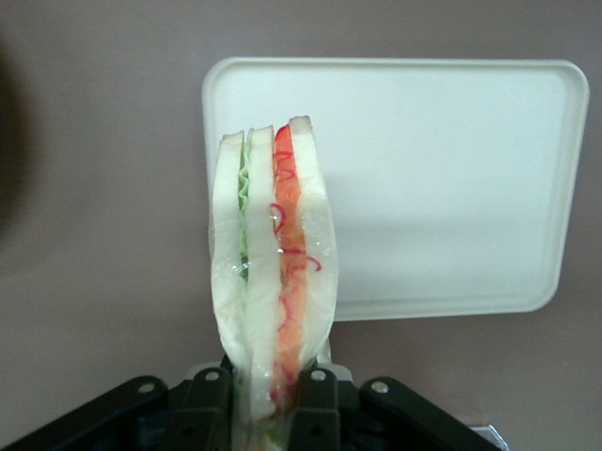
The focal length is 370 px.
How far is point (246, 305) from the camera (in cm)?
13.1
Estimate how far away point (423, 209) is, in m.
0.387
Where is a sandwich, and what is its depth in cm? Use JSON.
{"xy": [273, 264], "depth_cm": 13.9}
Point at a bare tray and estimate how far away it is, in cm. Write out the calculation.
Position in the image: (441, 179)
Endpoints: (393, 317), (396, 59)
Apparent size = sqrt((396 - 393)^2 + (317 - 59)^2) = 258 px
Actual size: about 27.1 cm
Distance = focal length * actual size / apparent size = 370 * 27.1 / 258 = 38.9 cm
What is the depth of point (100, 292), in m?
0.379
